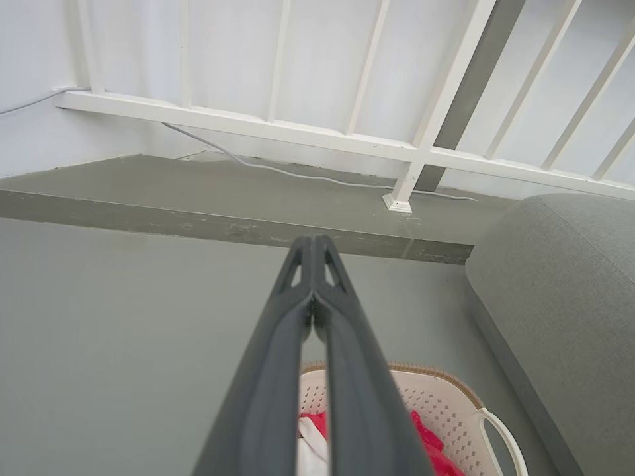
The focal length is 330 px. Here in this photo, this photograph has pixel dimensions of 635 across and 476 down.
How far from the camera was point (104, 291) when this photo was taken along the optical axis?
59.2 centimetres

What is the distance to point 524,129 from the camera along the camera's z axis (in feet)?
3.308

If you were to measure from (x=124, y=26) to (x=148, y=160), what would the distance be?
1.044ft

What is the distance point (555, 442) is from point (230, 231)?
702 millimetres

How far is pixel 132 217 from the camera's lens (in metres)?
0.706

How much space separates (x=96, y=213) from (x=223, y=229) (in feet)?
0.928

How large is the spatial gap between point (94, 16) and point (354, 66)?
0.638m

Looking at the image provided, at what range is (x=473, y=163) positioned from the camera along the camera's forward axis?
34.19 inches

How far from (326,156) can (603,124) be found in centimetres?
83.9

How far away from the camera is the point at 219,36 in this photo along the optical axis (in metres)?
0.822

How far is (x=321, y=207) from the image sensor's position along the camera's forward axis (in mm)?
856

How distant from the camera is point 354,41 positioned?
0.875 meters

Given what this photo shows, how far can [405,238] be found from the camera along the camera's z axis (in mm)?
834

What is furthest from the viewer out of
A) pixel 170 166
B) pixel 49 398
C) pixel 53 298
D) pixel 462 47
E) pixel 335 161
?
pixel 335 161

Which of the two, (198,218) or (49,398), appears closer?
(49,398)

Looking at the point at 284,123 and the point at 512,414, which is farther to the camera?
the point at 284,123

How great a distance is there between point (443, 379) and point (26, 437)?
0.570m

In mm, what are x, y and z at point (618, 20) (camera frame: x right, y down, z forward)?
(791, -570, 817)

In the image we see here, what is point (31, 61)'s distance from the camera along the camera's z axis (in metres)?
0.574

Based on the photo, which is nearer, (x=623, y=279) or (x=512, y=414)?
(x=623, y=279)

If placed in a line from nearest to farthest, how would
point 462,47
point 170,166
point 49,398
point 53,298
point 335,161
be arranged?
point 49,398, point 53,298, point 462,47, point 170,166, point 335,161

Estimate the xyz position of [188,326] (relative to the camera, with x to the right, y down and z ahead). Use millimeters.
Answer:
(-235, 162, 581)

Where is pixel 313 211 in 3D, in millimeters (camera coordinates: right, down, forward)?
(-12, -68, 832)
